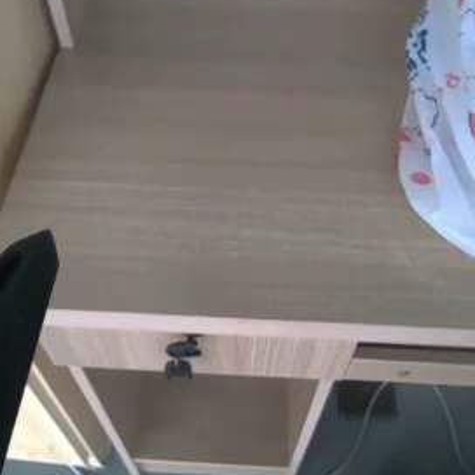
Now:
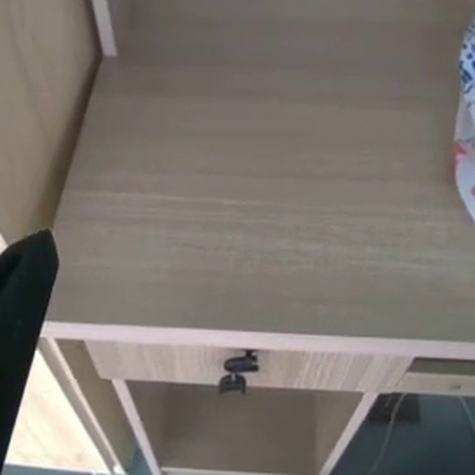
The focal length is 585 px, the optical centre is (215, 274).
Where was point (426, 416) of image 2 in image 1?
[403, 406]
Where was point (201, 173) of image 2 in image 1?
[149, 162]
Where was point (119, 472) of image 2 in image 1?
[94, 464]
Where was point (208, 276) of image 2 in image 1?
[149, 262]
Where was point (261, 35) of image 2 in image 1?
[218, 27]
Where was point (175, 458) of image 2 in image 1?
[148, 449]
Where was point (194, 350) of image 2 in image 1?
[140, 335]
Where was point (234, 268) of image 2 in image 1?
[175, 253]
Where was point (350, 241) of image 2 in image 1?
[291, 228]
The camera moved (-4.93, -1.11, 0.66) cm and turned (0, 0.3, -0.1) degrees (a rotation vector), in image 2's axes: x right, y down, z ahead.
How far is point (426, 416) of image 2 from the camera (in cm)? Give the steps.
Same point in image 1: (403, 406)
Lens distortion: small
With the camera's turn undone = (403, 406) rotated by (0, -0.3, 0.1) degrees = (399, 406)
Disparity in x = 399 - 426 = -27 px
Pixels from centre = 399 - 215 = 184 px
Depth = (focal length · move right - pixels from centre · move ahead) / disparity = (585 · (-4.93) - 184 · 0.66) / (-27) = (-2884.05 - 121.44) / (-27) = -3005.49 / (-27) = 111.3 cm
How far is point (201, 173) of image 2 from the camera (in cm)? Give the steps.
Same point in image 1: (149, 162)
Lens distortion: small
With the camera's turn undone = (149, 162) rotated by (0, -0.3, 0.1) degrees = (146, 162)
Disparity in x = 146 - 201 = -55 px
Pixels from centre = 146 - 215 = -69 px
Depth = (focal length · move right - pixels from centre · move ahead) / disparity = (585 · (-4.93) - (-69) · 0.66) / (-55) = (-2884.05 - (-45.54)) / (-55) = -2838.51 / (-55) = 51.6 cm
